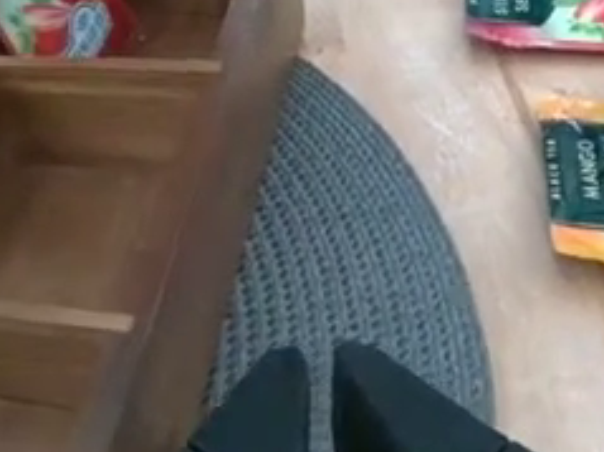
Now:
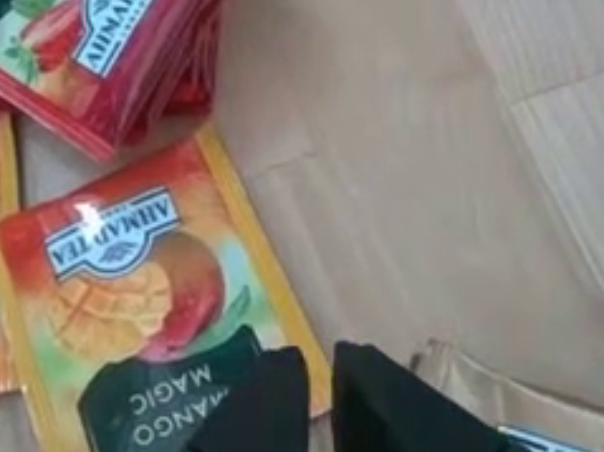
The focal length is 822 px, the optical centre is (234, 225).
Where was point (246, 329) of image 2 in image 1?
out of view
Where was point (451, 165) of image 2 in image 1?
out of view
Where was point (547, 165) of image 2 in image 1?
out of view
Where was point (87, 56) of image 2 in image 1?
out of view
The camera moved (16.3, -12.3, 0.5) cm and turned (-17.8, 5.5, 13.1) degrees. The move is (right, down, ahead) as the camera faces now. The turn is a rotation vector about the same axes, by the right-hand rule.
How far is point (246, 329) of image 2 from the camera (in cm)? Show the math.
In image 1: out of view, so can't triangulate
Depth ≈ 17.9 cm
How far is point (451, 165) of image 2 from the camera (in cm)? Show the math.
In image 1: out of view, so can't triangulate
Depth ≈ 18.8 cm
